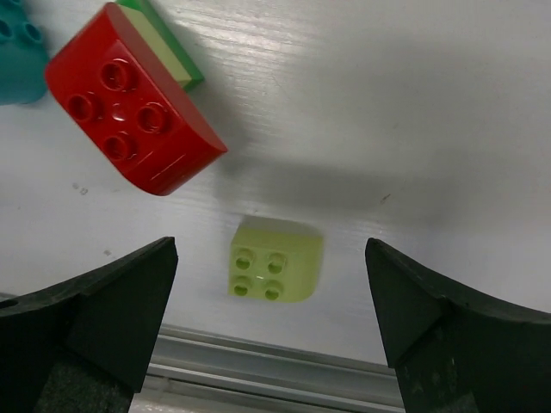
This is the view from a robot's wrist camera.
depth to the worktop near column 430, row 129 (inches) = 6.2
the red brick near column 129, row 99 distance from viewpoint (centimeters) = 10.7
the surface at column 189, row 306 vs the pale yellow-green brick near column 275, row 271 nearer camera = pale yellow-green brick near column 275, row 271
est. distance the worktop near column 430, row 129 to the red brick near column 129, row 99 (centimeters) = 12.9
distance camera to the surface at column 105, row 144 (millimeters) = 111
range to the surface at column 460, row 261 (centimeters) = 18.2
